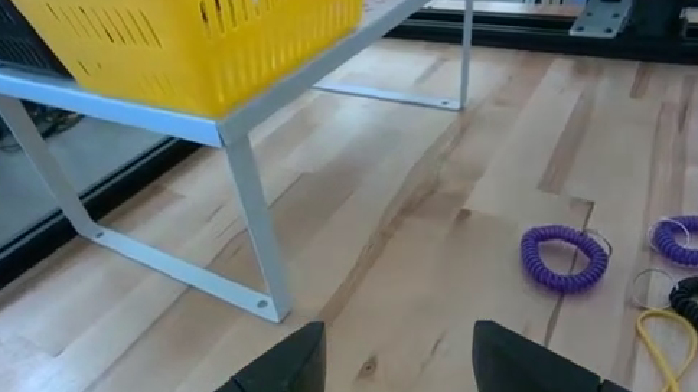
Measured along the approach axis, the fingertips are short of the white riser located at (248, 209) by 12.9cm.
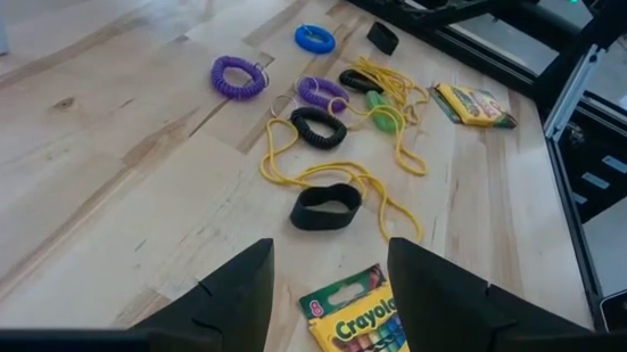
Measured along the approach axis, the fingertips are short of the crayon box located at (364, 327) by 7.8cm.
